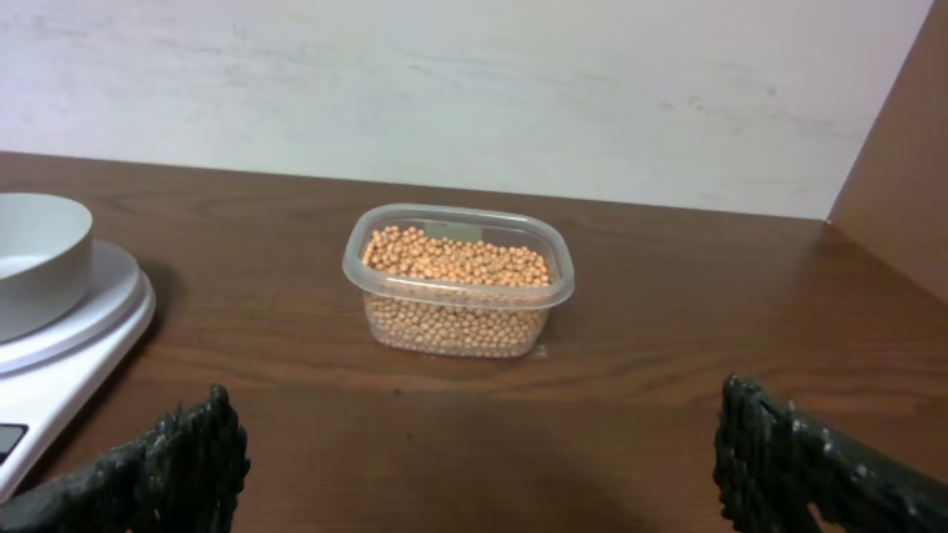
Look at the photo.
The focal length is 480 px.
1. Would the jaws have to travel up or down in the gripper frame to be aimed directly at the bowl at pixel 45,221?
In the end effector's frame, pointing straight at the bowl at pixel 45,221 requires the gripper to move down.
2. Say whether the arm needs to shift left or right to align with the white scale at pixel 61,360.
Left, judging by the image.
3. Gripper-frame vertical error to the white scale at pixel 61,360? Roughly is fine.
The up/down move of the end effector in its own frame that lines it up with the white scale at pixel 61,360 is 0.09 m down.
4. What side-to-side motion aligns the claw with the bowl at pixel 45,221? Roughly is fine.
Roughly 0.28 m to the left for the bowl at pixel 45,221.
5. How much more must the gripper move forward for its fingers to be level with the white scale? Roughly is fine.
0.15 m.
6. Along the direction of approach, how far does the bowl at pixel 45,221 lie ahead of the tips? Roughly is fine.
0.22 m along the approach axis.
